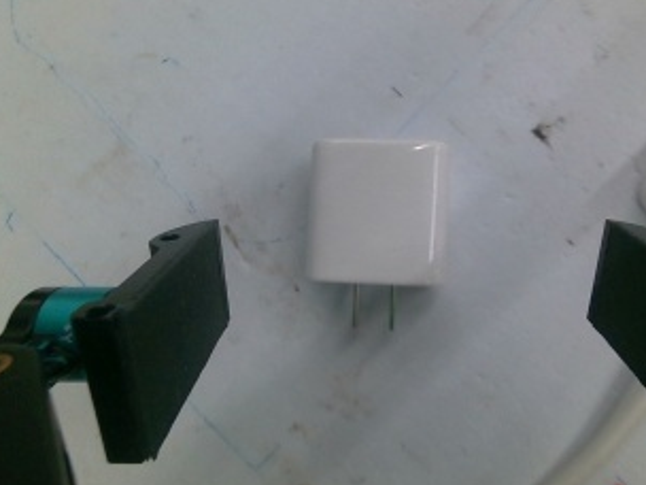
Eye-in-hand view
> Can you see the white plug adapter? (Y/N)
Y.
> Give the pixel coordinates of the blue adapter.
Not visible.
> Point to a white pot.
No white pot visible.
